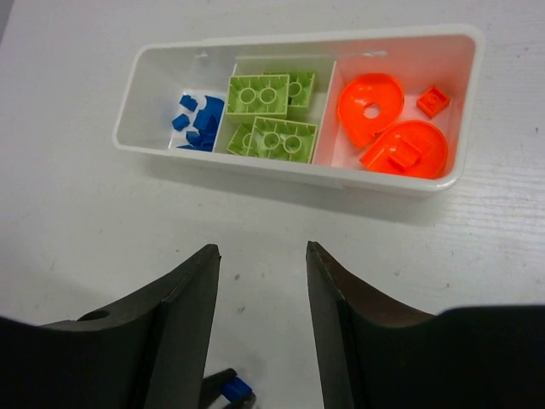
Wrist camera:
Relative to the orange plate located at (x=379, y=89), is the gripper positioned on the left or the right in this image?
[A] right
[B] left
[B] left
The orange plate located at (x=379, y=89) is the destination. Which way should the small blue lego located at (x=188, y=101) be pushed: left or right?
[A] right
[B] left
[A] right
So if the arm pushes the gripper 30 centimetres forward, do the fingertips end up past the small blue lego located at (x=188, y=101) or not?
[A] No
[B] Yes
[B] Yes
